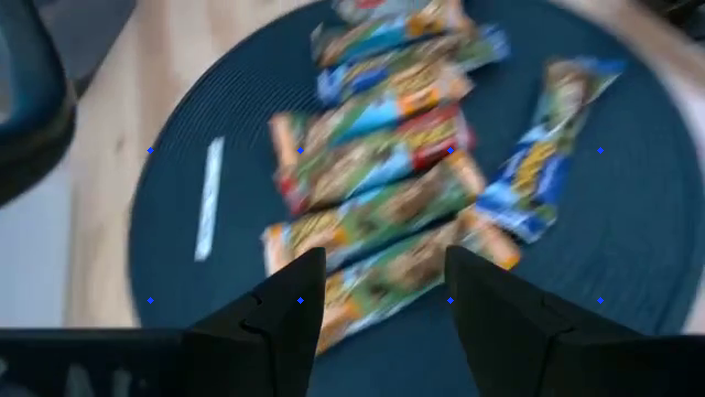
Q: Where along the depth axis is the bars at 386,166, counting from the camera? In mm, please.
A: around 220 mm
